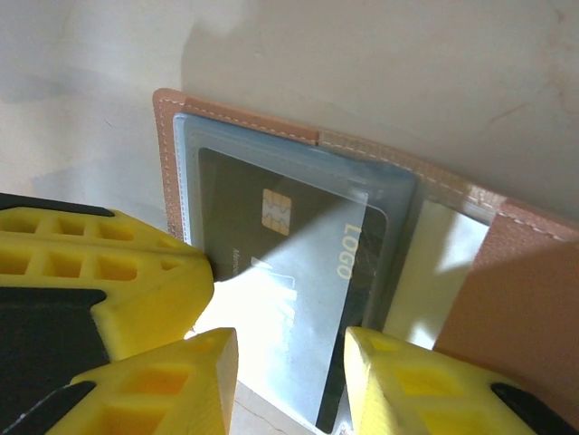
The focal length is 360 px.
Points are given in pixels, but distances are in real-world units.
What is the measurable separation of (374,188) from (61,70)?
14.6 centimetres

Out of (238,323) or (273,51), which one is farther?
(238,323)

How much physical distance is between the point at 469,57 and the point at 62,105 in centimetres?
16.9

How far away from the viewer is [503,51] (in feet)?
0.200

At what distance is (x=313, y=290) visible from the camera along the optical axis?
9.3 centimetres

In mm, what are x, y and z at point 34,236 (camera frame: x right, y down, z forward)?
(-68, 5, 95)

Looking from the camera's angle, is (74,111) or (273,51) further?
(74,111)

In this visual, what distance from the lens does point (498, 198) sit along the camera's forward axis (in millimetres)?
69

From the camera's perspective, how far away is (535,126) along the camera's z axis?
2.46 inches

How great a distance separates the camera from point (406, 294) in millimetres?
89

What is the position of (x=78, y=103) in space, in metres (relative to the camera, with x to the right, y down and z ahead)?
(-0.091, -0.049, 0.152)

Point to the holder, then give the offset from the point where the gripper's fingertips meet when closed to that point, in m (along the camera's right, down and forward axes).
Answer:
[525, 300], offset (0.044, -0.018, -0.026)

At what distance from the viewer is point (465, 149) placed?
0.071 meters

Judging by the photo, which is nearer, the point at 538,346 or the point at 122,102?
the point at 538,346

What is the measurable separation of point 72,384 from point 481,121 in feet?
0.294

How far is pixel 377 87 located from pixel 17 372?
100 millimetres

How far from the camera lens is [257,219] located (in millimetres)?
96

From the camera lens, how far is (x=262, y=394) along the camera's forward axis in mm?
134
